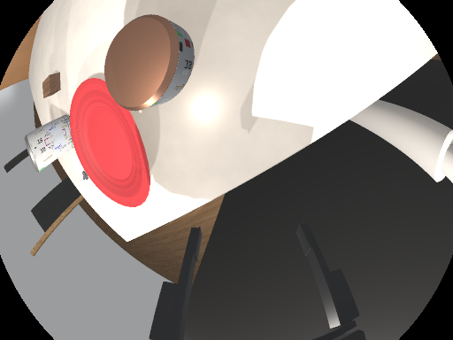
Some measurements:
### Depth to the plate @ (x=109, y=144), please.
6.6 inches

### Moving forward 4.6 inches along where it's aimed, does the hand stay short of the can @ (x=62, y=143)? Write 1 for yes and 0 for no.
0

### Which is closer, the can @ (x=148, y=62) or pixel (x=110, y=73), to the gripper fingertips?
the can @ (x=148, y=62)

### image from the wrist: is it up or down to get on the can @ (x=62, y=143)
up

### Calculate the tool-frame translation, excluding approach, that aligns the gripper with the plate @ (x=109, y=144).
7.7 inches left, then 3.0 inches up

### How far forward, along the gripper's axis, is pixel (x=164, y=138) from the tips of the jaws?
1.9 inches

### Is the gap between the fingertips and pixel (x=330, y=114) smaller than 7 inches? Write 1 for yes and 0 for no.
1

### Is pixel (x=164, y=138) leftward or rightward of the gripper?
left

